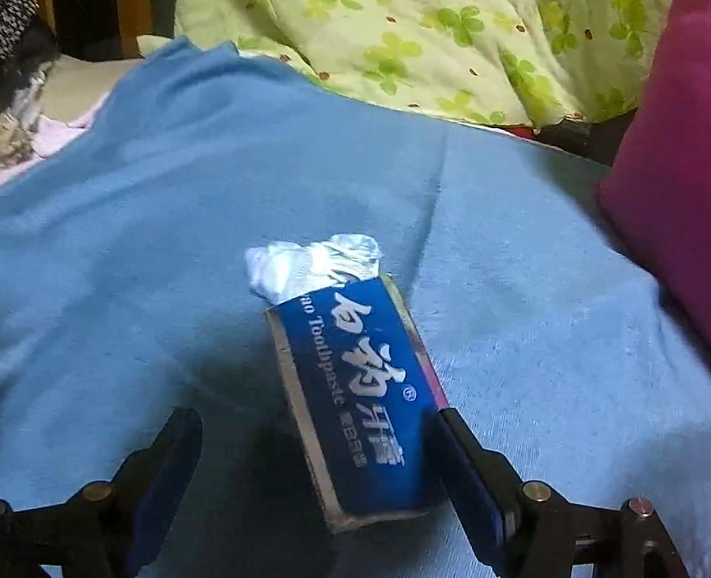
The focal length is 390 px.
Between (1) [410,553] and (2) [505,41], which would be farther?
(2) [505,41]

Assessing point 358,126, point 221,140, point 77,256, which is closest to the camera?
point 77,256

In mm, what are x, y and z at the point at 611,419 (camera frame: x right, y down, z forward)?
(148, 71, 180)

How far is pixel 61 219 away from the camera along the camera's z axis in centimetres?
27.7

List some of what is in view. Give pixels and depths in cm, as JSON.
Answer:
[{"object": "blue blanket", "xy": [179, 240], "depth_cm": 26.6}, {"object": "blue toothpaste box", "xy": [357, 399], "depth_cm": 11.4}, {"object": "crumpled white wrapper", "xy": [313, 265], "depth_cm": 20.8}]

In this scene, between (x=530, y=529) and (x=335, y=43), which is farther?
(x=335, y=43)

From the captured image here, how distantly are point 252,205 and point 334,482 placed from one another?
0.817 ft

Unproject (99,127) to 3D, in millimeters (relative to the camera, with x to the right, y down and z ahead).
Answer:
(-362, -242, 443)

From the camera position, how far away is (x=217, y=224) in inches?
11.11

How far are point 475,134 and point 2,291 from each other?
1.899ft

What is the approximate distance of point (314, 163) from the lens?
1.214 ft

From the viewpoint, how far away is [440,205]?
12.05 inches

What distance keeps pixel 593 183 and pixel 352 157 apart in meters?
0.329

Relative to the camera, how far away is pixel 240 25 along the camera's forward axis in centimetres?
73.2

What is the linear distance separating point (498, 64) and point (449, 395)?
2.226 feet

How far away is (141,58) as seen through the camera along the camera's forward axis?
0.686m

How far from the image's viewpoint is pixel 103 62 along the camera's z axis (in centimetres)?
65.5

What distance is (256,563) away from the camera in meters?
0.118
